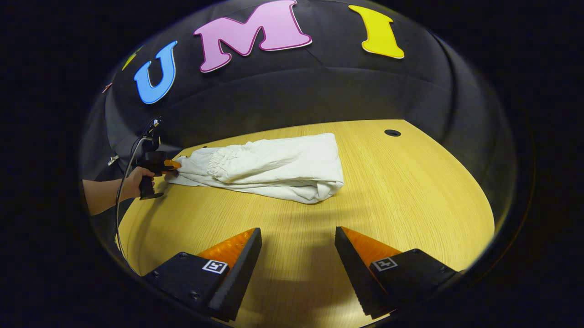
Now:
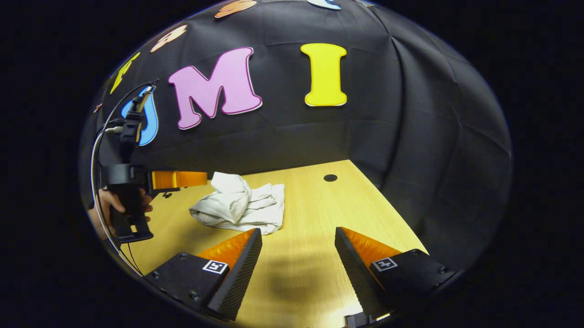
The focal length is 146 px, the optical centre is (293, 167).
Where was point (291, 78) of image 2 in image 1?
moved
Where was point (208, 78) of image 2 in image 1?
moved
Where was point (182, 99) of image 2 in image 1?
moved
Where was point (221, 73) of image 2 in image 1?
moved
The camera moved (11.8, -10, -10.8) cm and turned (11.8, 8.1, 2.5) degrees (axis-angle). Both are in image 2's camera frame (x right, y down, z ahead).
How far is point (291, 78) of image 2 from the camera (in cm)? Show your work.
In image 1: it moved, so can't triangulate
Estimated depth ≈ 18.0 cm
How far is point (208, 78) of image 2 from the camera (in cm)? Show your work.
In image 1: it moved, so can't triangulate
Estimated depth ≈ 14.9 cm
